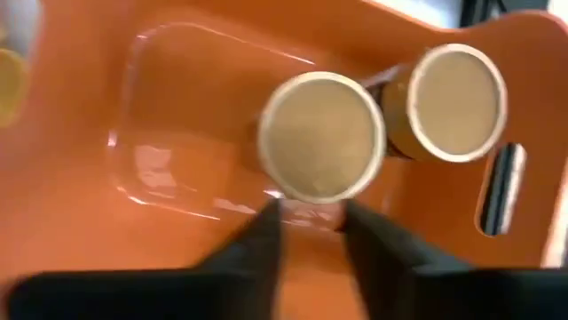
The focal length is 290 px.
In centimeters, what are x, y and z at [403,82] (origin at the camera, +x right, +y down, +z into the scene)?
(5.7, -3.9, 14.3)

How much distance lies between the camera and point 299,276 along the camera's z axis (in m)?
0.218

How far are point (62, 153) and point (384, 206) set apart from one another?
0.774 ft

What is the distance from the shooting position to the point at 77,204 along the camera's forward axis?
6.71 inches

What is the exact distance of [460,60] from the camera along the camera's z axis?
0.470 feet

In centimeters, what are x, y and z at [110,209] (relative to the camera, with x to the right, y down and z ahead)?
(-12.1, 3.3, 19.3)

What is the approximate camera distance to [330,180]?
0.421 feet

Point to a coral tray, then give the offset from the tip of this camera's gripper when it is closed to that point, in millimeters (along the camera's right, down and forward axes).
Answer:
[133, 106], offset (-125, -58, 101)

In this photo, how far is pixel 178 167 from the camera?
0.722 feet

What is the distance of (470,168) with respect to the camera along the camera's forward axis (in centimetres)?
19.9

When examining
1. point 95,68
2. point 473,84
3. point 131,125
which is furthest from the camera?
point 131,125

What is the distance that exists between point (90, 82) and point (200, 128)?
0.075 metres

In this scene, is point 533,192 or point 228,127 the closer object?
point 533,192

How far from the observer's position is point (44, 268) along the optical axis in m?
0.128

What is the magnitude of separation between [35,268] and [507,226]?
24.4 centimetres

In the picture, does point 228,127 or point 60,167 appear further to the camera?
point 228,127

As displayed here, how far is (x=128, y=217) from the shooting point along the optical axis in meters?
0.198

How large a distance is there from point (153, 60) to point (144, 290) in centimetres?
21.4
